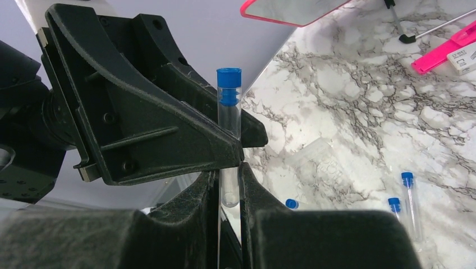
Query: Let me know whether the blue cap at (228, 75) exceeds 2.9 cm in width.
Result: no
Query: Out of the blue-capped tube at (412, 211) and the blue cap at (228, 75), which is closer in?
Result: the blue cap
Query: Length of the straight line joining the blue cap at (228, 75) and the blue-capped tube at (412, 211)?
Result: around 31.0 cm
